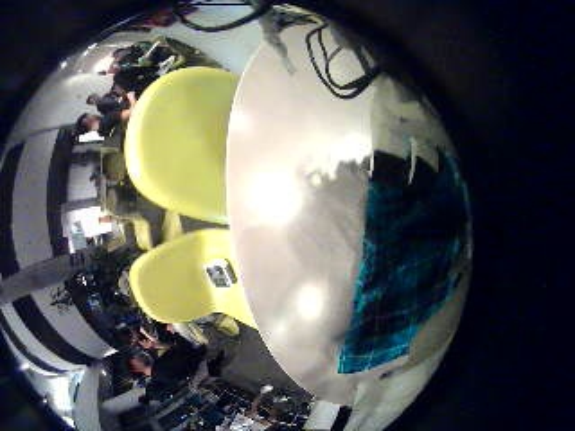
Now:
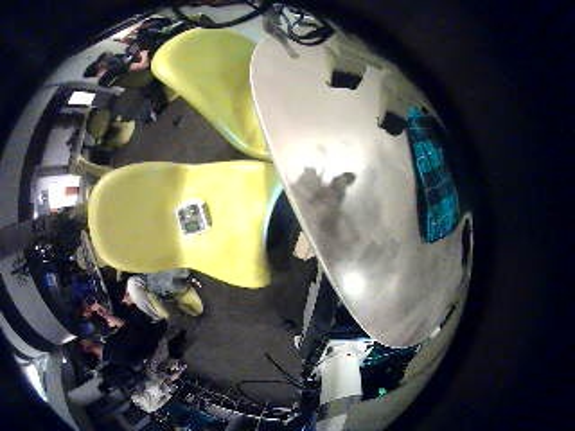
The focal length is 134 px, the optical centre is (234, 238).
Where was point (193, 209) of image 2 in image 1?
[218, 270]
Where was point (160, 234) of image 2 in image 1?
[194, 289]
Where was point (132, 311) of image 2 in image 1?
[175, 339]
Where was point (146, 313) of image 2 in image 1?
[188, 339]
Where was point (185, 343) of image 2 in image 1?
[224, 361]
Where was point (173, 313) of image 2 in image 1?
[212, 338]
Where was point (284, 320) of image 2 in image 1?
hidden
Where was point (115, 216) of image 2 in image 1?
[155, 286]
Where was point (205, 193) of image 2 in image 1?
[227, 254]
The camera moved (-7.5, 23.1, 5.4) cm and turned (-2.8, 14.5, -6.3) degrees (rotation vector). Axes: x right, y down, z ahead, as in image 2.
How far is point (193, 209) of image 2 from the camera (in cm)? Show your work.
In image 1: (218, 270)
Lens distortion: small
With the camera's turn undone = (218, 270) rotated by (2.8, -14.5, 6.3) degrees = (179, 261)
Shift in y = 261 − 209 = 52 px
Pixels from centre = 261 − 238 = 23 px
Depth = (focal length × move down − pixels from centre × move ahead) / shift = (134 × 23.1 − 23 × 5.4) / 52 = (3095.4 − 124.2) / 52 = 2971.2 / 52 = 57.1 cm
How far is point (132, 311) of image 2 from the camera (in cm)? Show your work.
In image 1: (175, 339)
Lens distortion: too large to triangulate
Depth ≈ 90.3 cm
